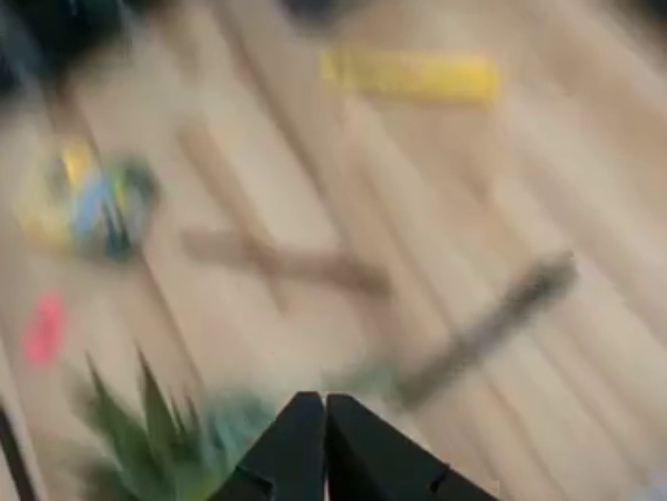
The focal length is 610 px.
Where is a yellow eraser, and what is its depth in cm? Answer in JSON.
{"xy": [390, 73], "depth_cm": 45.2}
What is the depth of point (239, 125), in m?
0.482
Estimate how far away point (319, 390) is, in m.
0.396
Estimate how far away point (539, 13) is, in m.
0.432
